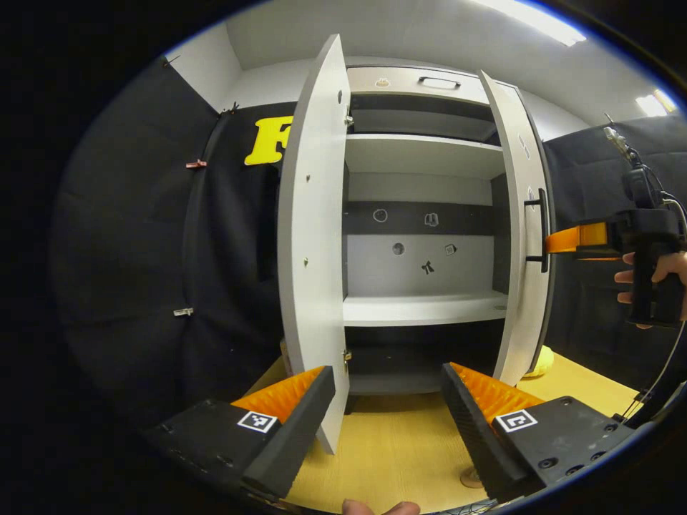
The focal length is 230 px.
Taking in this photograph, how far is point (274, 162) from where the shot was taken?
90.2 cm

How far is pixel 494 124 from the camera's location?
1.550 feet

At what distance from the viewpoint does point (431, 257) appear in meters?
0.665

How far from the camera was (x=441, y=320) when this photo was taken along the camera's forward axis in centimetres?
40.1

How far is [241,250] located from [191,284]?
0.277m

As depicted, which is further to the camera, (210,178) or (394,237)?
(210,178)

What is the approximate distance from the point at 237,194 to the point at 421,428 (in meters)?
1.106

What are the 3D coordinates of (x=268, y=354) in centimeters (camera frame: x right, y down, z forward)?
(-33.8, 45.9, 86.4)

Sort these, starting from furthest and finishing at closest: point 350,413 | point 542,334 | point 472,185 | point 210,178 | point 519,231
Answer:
point 210,178
point 472,185
point 350,413
point 542,334
point 519,231

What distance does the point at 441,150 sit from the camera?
470 millimetres

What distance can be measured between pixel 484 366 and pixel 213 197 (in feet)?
3.880

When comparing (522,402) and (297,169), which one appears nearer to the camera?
(522,402)

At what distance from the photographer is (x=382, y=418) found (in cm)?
44.2

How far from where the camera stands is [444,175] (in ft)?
2.150

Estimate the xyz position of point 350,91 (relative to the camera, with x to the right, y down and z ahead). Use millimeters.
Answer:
(-11, -470, 433)

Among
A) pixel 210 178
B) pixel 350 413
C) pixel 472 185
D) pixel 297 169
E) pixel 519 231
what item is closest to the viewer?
pixel 297 169

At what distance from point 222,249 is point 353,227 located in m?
0.559

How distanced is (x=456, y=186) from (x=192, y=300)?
1.110 m

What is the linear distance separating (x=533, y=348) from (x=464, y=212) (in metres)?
0.511

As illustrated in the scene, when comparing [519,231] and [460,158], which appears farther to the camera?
[460,158]

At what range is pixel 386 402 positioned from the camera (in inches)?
20.27

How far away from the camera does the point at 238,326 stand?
2.782 ft

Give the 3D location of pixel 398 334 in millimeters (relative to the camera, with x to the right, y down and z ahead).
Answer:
(165, 276, 667)
